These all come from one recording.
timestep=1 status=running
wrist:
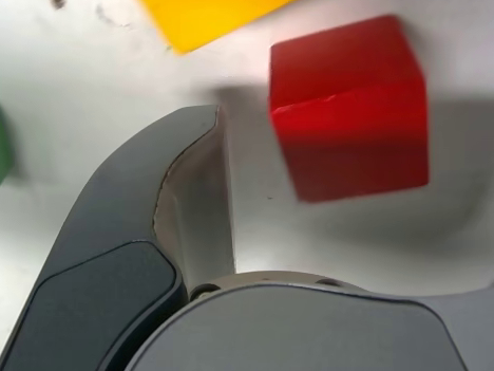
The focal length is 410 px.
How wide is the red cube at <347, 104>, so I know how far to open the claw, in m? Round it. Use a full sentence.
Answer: Edge to edge, the red cube at <347, 104> spans 0.04 m.
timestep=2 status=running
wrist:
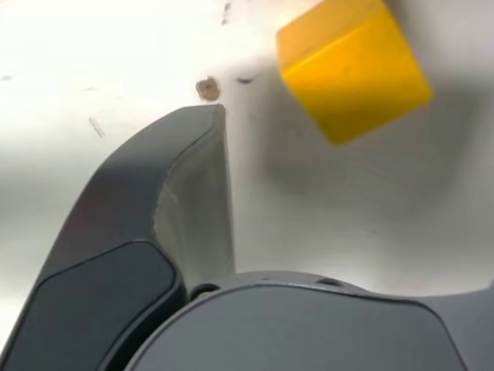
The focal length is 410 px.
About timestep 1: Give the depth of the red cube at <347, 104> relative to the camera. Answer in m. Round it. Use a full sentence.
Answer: The red cube at <347, 104> appears at a camera distance of 0.11 m.
